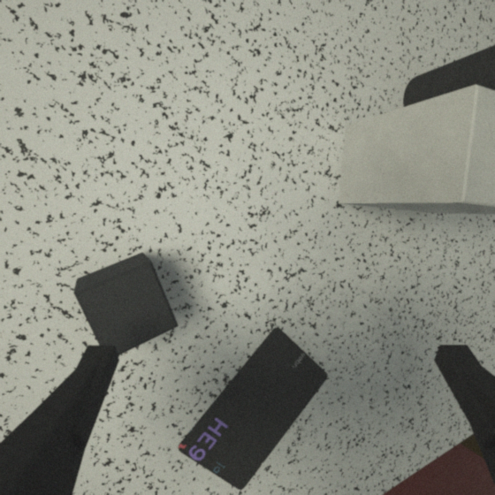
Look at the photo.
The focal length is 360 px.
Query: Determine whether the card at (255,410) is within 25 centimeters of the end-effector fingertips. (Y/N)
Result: Y
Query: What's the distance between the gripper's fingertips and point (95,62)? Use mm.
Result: 146 millimeters
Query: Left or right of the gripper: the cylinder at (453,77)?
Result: right
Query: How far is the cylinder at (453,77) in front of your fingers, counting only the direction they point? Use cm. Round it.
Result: 13 centimeters
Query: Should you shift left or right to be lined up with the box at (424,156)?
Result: right
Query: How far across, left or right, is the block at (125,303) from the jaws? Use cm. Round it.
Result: 6 centimeters to the left
